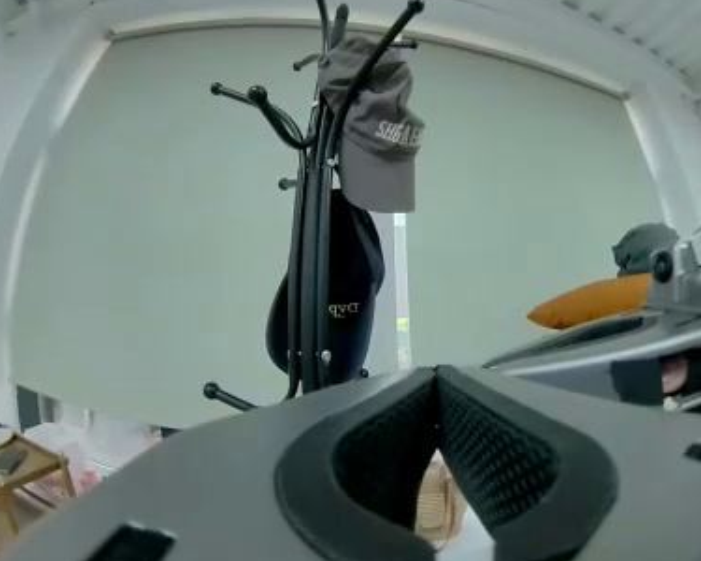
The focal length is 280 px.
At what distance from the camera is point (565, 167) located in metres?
1.04

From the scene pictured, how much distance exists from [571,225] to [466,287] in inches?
24.86

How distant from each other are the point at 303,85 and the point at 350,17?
48.9cm

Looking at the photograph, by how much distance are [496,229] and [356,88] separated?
2.883ft

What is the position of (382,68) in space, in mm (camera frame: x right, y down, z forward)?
(28, -284, 318)

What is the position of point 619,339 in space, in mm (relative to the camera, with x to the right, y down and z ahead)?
(107, 29, 82)

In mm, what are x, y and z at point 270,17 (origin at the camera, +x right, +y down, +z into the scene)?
(-496, -1260, 1090)

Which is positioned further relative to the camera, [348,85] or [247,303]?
[247,303]

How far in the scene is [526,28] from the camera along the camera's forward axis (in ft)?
3.30

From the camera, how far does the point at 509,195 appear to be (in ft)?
3.34

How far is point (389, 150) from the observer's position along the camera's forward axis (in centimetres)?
34.2

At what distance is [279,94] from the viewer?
1.07 metres

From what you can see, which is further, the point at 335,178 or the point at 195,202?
the point at 195,202

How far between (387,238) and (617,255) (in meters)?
0.74

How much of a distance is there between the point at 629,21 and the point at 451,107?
5.319 feet

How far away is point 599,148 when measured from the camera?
1072 mm

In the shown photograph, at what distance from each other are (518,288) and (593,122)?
49.50 inches

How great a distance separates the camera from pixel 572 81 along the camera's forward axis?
114.3 centimetres

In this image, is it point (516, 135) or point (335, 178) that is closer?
point (335, 178)

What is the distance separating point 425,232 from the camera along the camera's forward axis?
994mm

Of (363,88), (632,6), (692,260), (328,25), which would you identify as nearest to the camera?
(692,260)

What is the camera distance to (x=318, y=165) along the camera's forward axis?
0.36 meters

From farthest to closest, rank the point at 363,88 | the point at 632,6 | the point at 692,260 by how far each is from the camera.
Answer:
1. the point at 632,6
2. the point at 363,88
3. the point at 692,260
